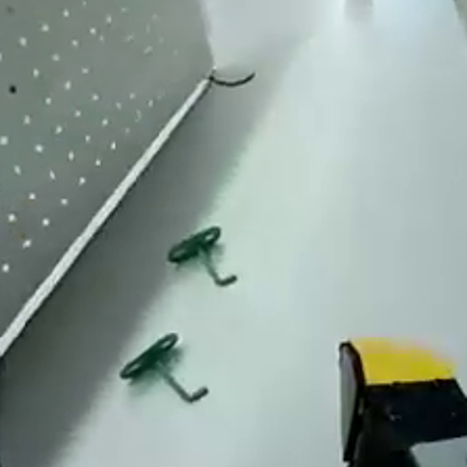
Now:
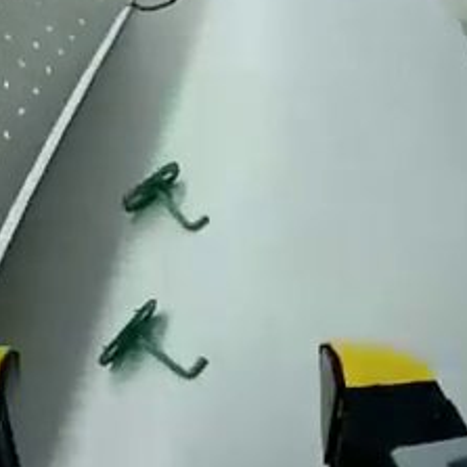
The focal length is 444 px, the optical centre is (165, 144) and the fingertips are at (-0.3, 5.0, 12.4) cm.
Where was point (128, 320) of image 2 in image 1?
[150, 345]
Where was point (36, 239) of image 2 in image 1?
[82, 280]
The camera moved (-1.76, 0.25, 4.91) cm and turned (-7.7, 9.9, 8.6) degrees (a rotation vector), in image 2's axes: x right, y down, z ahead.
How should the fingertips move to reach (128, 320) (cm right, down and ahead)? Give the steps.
In image 1: (150, 345)
Lens distortion: too large to triangulate
Depth by eye: about 23.1 cm
Right of the camera: about -2.1 cm
Down from the camera: about 9.7 cm
Offset = (right, down, depth) - fingertips = (-2.1, 9.7, 23.1) - (-0.3, 5.0, 12.4) = (-1.8, 4.7, 10.7) cm
Between the fingers? no
